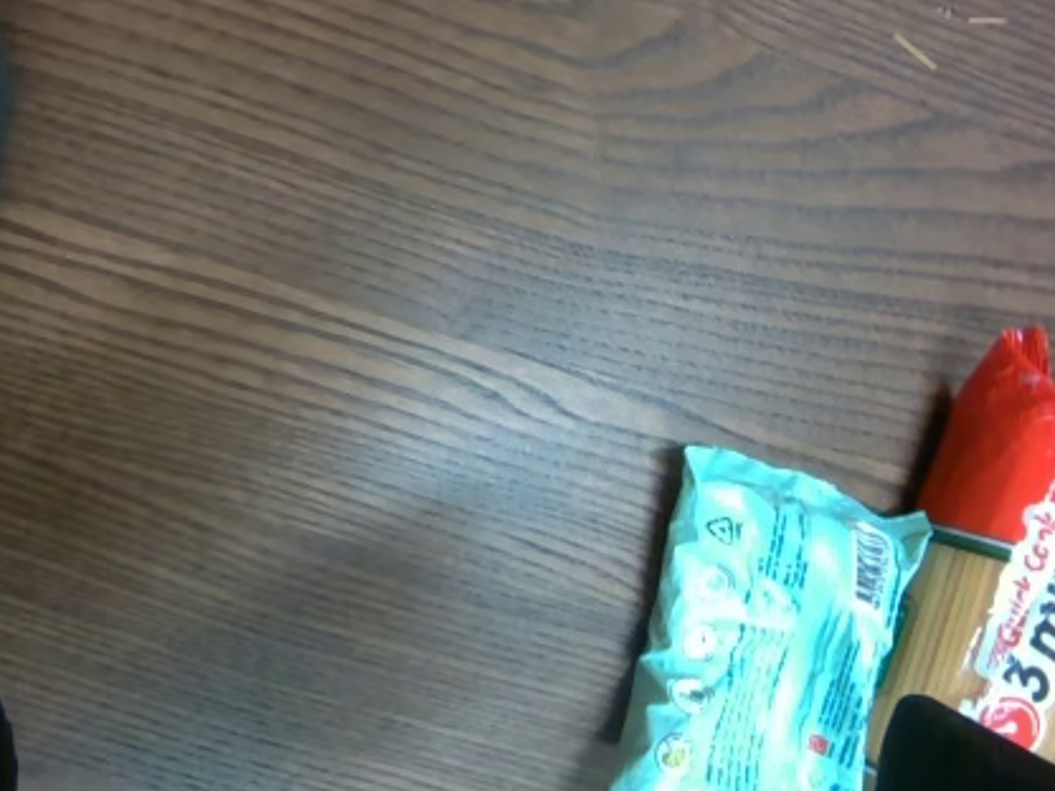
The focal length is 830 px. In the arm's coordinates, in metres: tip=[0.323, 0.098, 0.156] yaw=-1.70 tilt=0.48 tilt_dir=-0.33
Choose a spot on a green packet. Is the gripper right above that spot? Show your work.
Green packet: pixel (789, 566)
Going straight down, the gripper lands at: (375, 562)
Offset right in the picture: about 0.125 m
Offset up in the picture: about 0.002 m
Picture right, in the arm's axes = (cos(yaw), sin(yaw)) = (cos(-1.70), sin(-1.70)) = (-0.129, -0.992)
Picture up, in the arm's axes = (-sin(yaw), cos(yaw)) = (0.992, -0.129)
Move = offset right * picture right + offset up * picture up = 0.125 * (-0.129, -0.992) + 0.002 * (0.992, -0.129) = (-0.014, -0.124) m
Target = tip + move = (0.323, 0.098) + (-0.014, -0.124) = (0.309, -0.026) m
Distance to move = sqrt((-0.014)^2 + (-0.124)^2) = 0.125 m
Lined up (within 0.02 m)? 0.125 >= 0.02, so no
